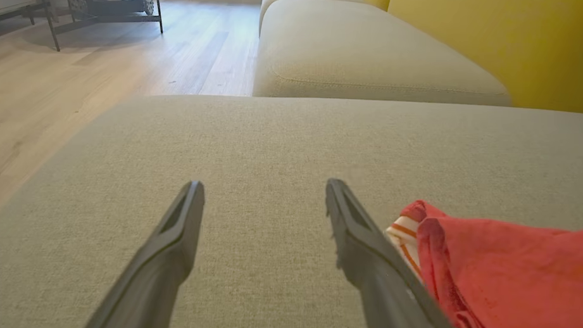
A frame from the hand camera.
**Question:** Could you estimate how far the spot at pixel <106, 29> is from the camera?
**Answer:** 2.05 m

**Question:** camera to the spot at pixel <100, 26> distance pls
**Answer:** 2.09 m

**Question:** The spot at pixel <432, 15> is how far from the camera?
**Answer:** 1.10 m

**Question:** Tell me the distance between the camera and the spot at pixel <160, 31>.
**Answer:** 2.06 m

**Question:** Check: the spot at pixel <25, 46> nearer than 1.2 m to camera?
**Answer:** No

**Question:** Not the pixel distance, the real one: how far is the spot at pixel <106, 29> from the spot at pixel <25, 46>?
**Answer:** 0.55 m

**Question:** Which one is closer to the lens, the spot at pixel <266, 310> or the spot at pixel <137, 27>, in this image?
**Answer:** The spot at pixel <266, 310>

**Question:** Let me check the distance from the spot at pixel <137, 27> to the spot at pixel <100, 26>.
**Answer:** 0.27 m

